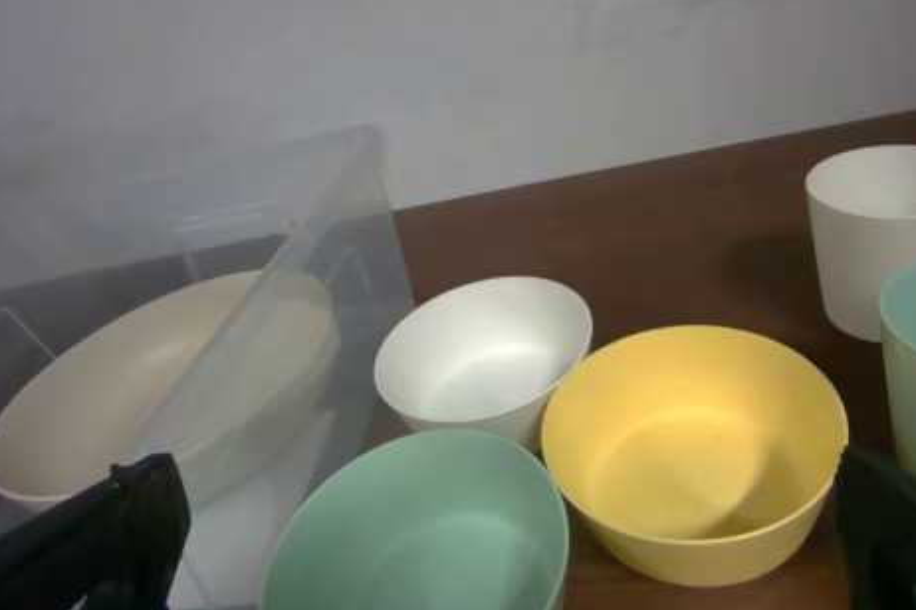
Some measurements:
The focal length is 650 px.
<question>Against the green bowl located at (427,533), is the container located at (8,266) nearer to or farther from the camera? Reply closer or farther.</question>
<answer>farther</answer>
<question>Considering only horizontal position, should the container located at (8,266) be moved right or left to be centred in the frame?</question>
<answer>right</answer>
<question>To place the yellow bowl located at (694,420) at the container located at (8,266), which direction across the image would it travel, left or right?</question>
<answer>left</answer>
<question>Which horizontal direction does the white bowl located at (474,357) take toward the yellow bowl located at (694,420) in this image, right or left?</question>
<answer>right</answer>
<question>Is the yellow bowl located at (694,420) skinnier than 20cm? Reply YES or NO.</question>
<answer>YES</answer>
<question>In terms of the image's left and right, which way does the green bowl located at (427,533) go to reach the yellow bowl located at (694,420)?</question>
<answer>right</answer>
<question>quick one: in the image, would the container located at (8,266) go down or up to get to the green bowl located at (427,533)?</question>
<answer>down</answer>
